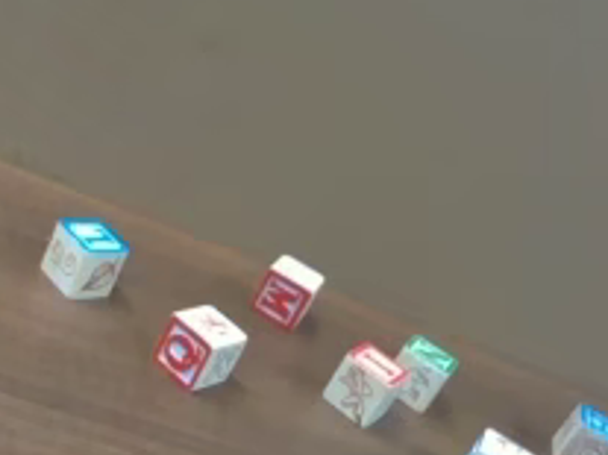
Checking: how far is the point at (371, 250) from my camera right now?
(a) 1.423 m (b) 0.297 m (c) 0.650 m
(c)
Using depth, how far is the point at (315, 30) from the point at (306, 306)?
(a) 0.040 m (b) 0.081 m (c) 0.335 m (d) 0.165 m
(d)
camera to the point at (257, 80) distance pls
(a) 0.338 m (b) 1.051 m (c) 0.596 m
(c)
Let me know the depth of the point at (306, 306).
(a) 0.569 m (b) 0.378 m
(a)
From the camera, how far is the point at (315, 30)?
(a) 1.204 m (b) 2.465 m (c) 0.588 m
(c)
